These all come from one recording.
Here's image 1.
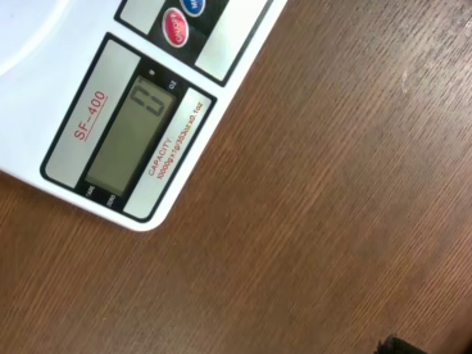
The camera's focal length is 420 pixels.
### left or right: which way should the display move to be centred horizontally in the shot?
right

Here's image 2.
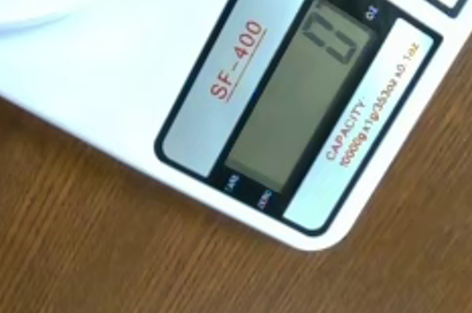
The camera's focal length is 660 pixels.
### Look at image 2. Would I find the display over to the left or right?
right

